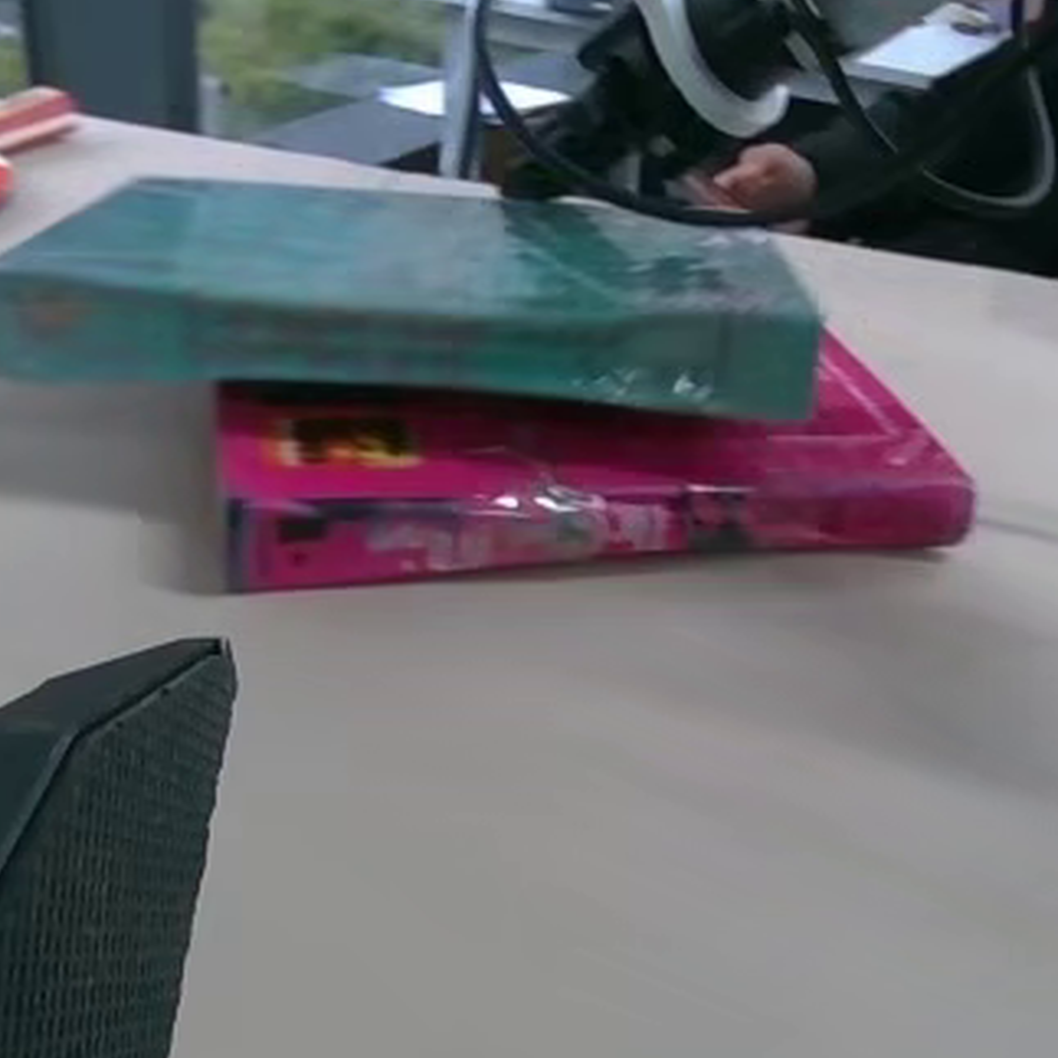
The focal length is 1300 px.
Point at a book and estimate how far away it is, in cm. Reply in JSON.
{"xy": [348, 486], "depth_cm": 35.6}
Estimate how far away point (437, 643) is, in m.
0.343
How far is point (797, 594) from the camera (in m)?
0.379
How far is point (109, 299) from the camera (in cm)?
36.0
